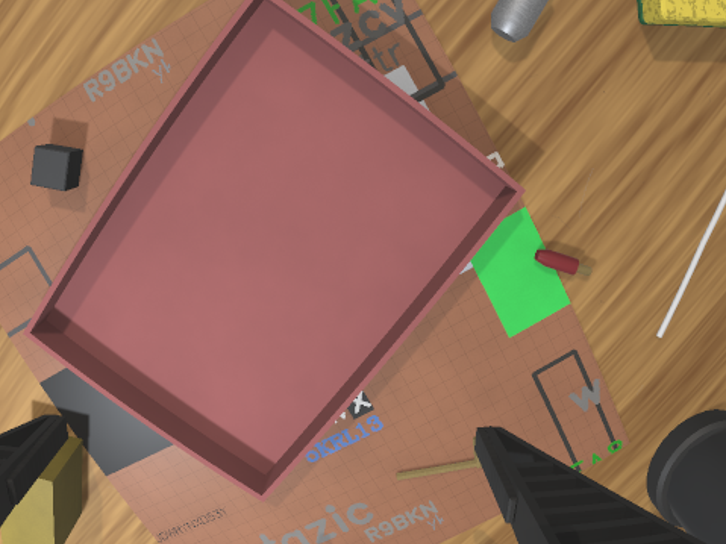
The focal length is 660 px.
Tell me the distance from the camera to the plug at pixel x=561, y=262. Round it. Write numbers in words. thirty-seven centimetres
Tell me how far into the scene the block at pixel x=49, y=505 sits, measured from the camera. Round it. Write numbers in words. thirty-five centimetres
How far apart are the block at pixel x=49, y=505 and the plug at pixel x=561, y=262 in real space, point to point? Round it. Write numbers in words. thirty-four centimetres
How far into the scene is the cube at pixel x=56, y=167, counting from the camera? Round it. Write numbers in words. thirty-three centimetres
i need the depth for the tray at pixel x=269, y=247
Round it. Write numbers in words. thirty-seven centimetres
